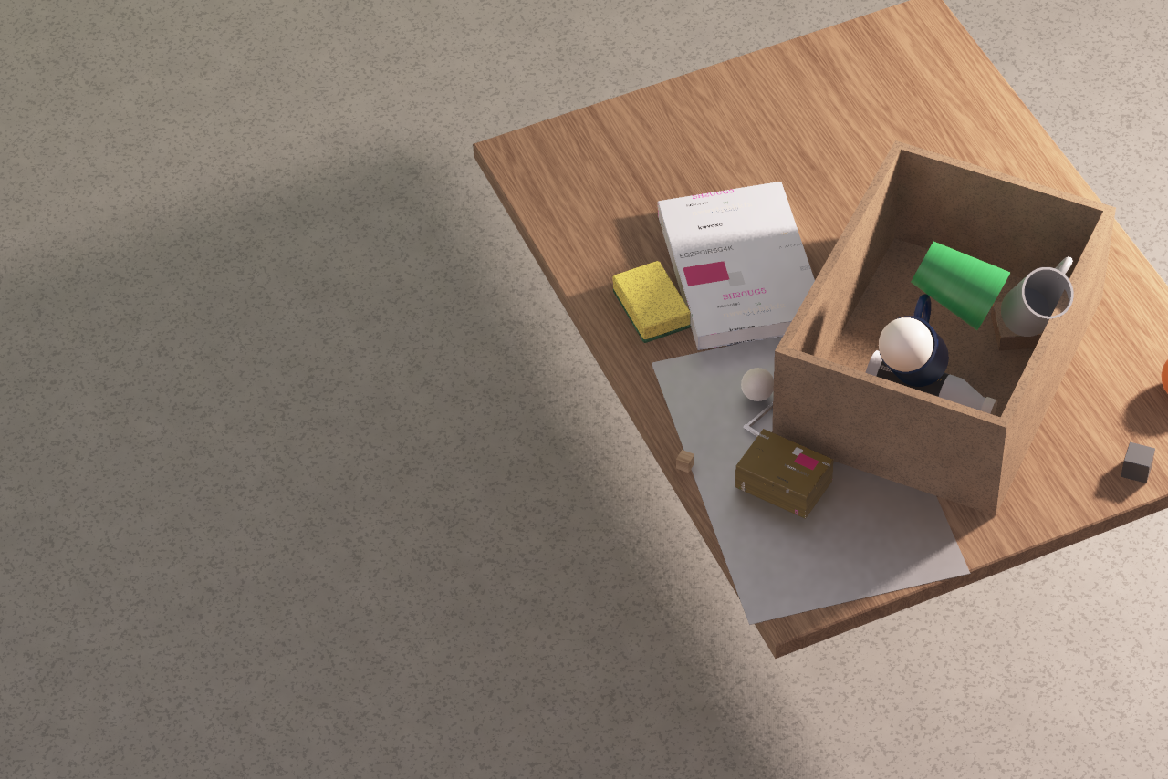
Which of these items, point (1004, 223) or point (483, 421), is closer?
point (1004, 223)

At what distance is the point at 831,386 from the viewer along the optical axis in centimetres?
366.6

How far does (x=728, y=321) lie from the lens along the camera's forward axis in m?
3.892

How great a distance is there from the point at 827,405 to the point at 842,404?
23 millimetres

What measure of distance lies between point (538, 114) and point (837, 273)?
138.1cm

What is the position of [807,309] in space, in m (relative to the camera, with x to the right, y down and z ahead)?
(0.276, -0.099, 3.709)

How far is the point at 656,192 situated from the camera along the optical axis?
13.415 feet

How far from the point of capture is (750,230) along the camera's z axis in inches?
157.37

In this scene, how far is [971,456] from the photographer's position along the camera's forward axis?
11.955 feet

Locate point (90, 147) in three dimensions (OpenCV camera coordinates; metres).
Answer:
(-0.830, -0.408, 5.045)

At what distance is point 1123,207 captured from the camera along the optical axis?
4887 mm

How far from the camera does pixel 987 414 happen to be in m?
3.591

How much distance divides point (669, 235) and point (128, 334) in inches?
45.06

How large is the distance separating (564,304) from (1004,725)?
88.9 centimetres

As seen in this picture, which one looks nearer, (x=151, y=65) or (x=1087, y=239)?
(x=1087, y=239)

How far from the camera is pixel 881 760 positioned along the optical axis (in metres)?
4.201

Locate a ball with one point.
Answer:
[757, 384]

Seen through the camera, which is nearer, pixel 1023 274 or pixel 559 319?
pixel 1023 274

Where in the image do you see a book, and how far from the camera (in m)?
(736, 263), 3.959 m
